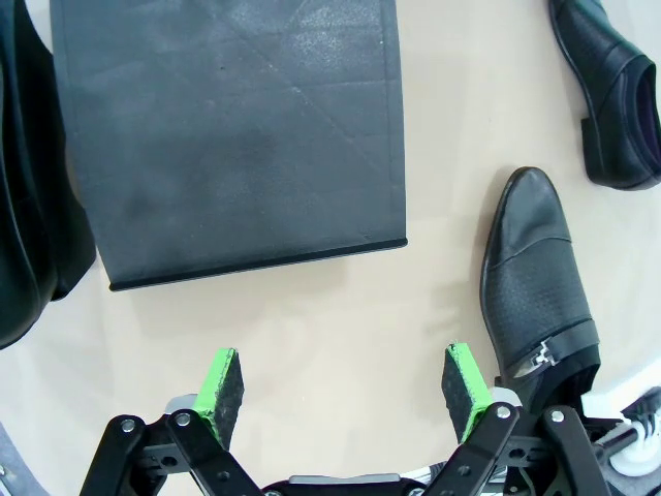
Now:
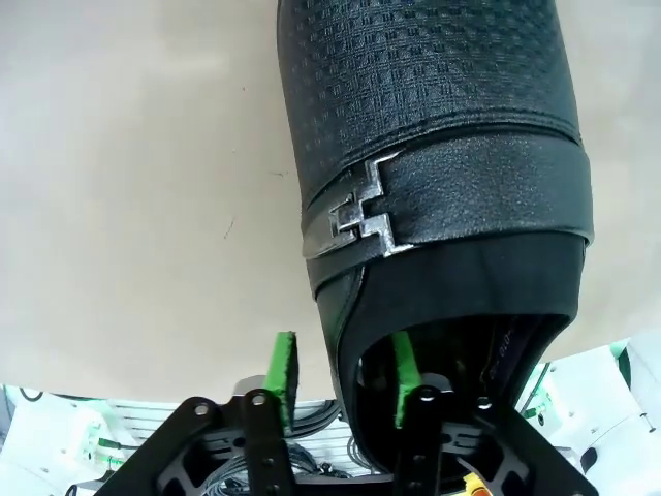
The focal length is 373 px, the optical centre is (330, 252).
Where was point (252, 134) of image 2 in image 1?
[454, 334]
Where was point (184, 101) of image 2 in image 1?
[429, 324]
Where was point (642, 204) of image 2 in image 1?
[606, 313]
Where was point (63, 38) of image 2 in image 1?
[370, 296]
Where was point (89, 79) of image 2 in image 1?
[384, 316]
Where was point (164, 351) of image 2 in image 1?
[393, 445]
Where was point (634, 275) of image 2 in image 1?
[610, 347]
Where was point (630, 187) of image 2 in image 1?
[597, 308]
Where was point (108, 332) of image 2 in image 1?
[362, 441]
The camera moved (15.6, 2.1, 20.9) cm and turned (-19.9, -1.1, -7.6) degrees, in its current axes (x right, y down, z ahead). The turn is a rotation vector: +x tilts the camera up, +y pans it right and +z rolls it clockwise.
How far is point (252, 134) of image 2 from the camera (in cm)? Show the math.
In image 1: (454, 334)
Lens distortion: too large to triangulate
Depth ≈ 14.4 cm
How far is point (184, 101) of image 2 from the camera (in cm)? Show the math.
In image 1: (429, 324)
Lens distortion: too large to triangulate
Depth ≈ 13.3 cm
